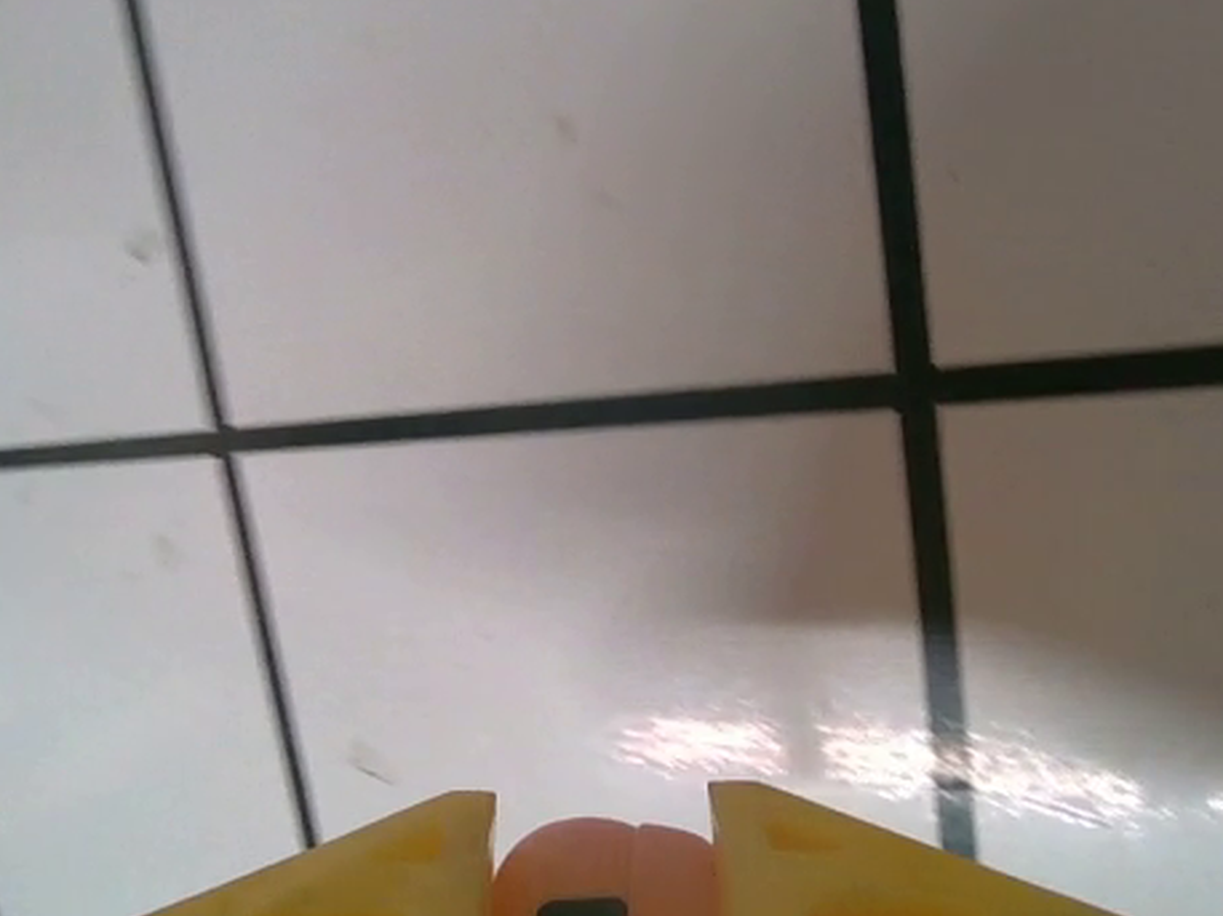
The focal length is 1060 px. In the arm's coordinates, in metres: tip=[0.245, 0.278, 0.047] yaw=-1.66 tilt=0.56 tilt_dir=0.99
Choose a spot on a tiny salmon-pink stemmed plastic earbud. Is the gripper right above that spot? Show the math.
Tiny salmon-pink stemmed plastic earbud: at (599, 901)
Where the gripper would land: (602, 849)
Offset right in the picture ~ 0.003 m
Offset up in the picture ~ -0.001 m
Picture right, in the arm's axes = (cos(yaw), sin(yaw)) = (cos(-1.66), sin(-1.66)) = (-0.089, -0.996)
Picture up, in the arm's axes = (-sin(yaw), cos(yaw)) = (0.996, -0.089)
Move = offset right * picture right + offset up * picture up = 0.003 * (-0.089, -0.996) + (-0.001) * (0.996, -0.089) = (-0.001, -0.003) m
New position = tip + move = (0.245, 0.278) + (-0.001, -0.003) = (0.244, 0.275) m
Length of the move = sqrt((-0.001)**2 + (-0.003)**2) = 0.003 m
Lined up (within 0.02 m)? 0.003 < 0.02, so yes
